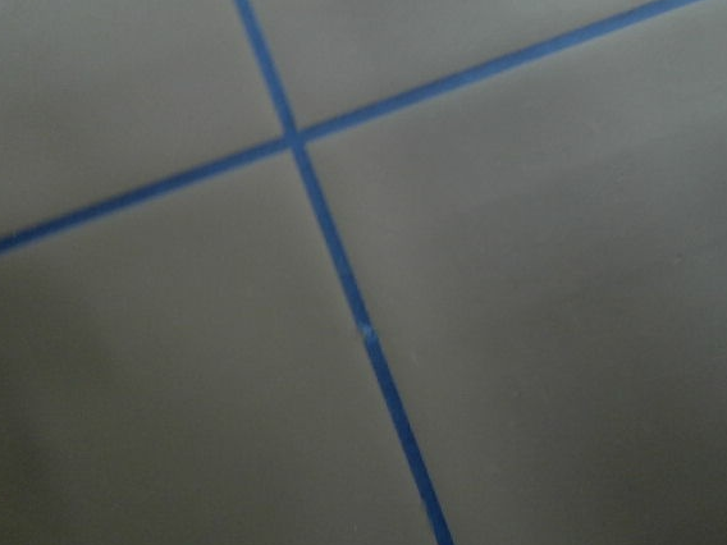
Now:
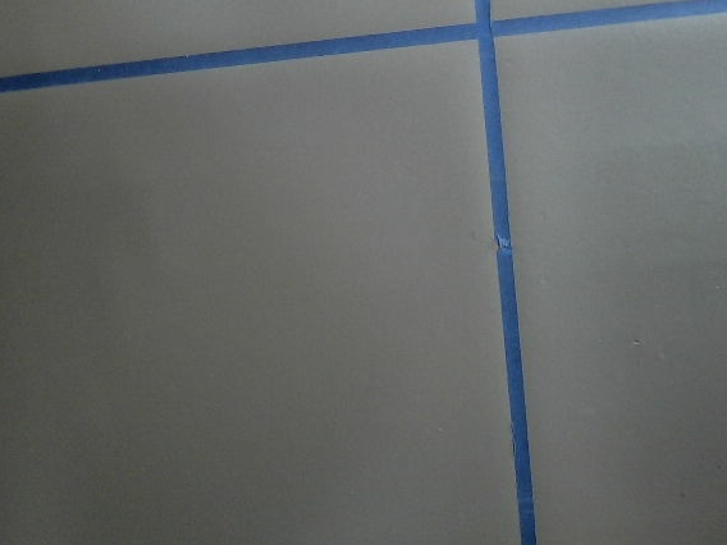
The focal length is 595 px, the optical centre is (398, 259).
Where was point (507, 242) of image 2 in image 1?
[370, 329]
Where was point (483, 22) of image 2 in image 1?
[290, 133]
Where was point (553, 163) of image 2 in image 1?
[392, 244]
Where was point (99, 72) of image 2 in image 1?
out of view
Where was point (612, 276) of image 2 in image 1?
[476, 335]
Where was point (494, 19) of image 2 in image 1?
[300, 128]
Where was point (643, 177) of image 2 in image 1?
[477, 236]
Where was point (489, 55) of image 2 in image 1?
[305, 161]
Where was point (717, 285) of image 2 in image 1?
[574, 317]
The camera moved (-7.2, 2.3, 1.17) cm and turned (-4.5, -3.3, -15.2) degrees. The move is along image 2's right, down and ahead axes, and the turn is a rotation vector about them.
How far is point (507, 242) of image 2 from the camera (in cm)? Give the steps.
In image 1: (370, 329)
Lens distortion: small
Without the rotation = (370, 329) rotated by (4.5, 3.3, 15.2) degrees = (393, 277)
Parallax in x = 393 - 507 = -114 px
Pixels from centre = 393 - 398 = -5 px
Depth = (focal length * move right - pixels from centre * move ahead) / parallax = (595 * (-7.2) - (-5) * 1.17) / (-114) = (-4284 - (-5.85)) / (-114) = -4278.15 / (-114) = 37.5 cm
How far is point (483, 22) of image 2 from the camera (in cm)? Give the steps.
In image 1: (290, 133)
Lens distortion: small
Without the rotation = (290, 133) rotated by (4.5, 3.3, 15.2) degrees = (366, 65)
Parallax in x = 366 - 483 = -117 px
Pixels from centre = 366 - 398 = -32 px
Depth = (focal length * move right - pixels from centre * move ahead) / parallax = (595 * (-7.2) - (-32) * 1.17) / (-117) = (-4284 - (-37.44)) / (-117) = -4246.56 / (-117) = 36.3 cm
